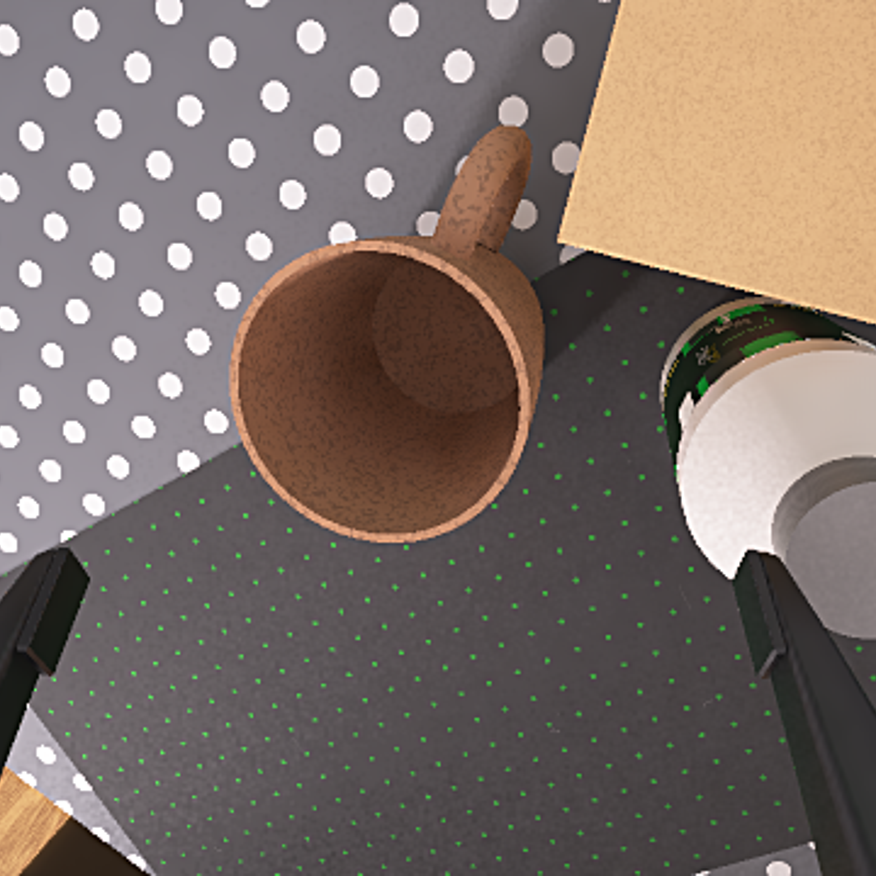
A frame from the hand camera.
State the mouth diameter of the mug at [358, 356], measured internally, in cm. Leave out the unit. 6.6
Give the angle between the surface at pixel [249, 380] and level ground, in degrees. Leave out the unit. 88
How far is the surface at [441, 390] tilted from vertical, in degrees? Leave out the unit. 90
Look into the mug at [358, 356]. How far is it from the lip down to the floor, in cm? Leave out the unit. 9.0
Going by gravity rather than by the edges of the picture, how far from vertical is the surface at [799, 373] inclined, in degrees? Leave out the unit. 34
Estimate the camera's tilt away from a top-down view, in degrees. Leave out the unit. 22
